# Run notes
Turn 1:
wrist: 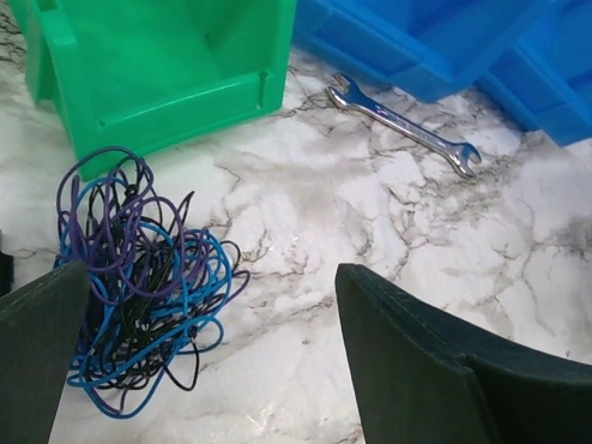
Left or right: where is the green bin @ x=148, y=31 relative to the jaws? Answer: left
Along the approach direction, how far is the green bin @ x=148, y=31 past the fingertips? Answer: 0.178 meters
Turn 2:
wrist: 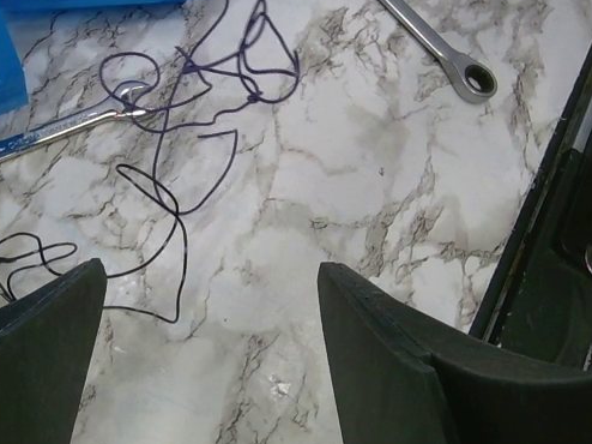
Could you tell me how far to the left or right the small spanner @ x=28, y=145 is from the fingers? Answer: left by 0.117 meters
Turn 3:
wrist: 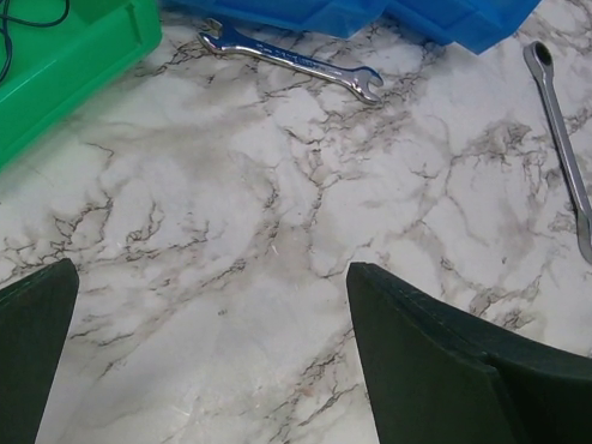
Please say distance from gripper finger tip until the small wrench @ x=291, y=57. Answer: 0.224 meters
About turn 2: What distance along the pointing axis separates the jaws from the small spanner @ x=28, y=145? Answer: 0.131 meters
